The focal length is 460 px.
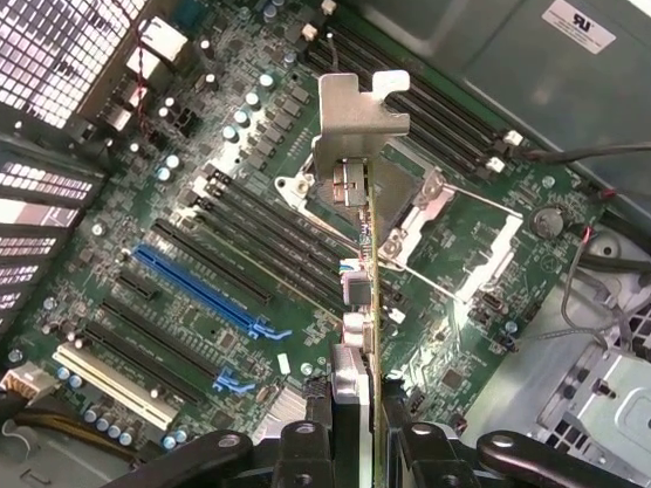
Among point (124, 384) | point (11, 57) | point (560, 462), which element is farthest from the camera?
point (124, 384)

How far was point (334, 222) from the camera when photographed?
30.3 centimetres

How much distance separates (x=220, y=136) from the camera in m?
0.303

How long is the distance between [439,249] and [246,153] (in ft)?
0.465

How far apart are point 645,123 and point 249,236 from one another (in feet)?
0.746

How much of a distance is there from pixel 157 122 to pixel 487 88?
0.693 ft

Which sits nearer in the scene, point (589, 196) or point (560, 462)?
point (560, 462)

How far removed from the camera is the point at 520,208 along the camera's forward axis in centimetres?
30.8

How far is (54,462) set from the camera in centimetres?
26.3

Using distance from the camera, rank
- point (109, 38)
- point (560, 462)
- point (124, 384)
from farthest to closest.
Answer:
1. point (124, 384)
2. point (109, 38)
3. point (560, 462)

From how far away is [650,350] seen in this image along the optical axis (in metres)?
0.246

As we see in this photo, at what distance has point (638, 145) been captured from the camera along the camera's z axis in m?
0.225

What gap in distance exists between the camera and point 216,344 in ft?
0.994

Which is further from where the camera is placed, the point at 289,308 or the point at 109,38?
the point at 289,308

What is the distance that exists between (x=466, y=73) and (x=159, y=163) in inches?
8.04

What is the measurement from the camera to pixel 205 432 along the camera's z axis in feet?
0.991

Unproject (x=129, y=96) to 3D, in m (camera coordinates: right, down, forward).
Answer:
(-0.122, -0.091, 0.289)

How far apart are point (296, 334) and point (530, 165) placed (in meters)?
0.193

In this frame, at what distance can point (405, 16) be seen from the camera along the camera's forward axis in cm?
28.1

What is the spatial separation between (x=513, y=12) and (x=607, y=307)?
218 mm

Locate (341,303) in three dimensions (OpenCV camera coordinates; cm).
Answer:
(1.0, 3.9, 30.2)

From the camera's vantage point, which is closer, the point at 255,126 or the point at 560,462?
the point at 560,462

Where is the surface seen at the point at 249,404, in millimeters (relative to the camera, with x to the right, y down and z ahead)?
(-50, 107, 303)
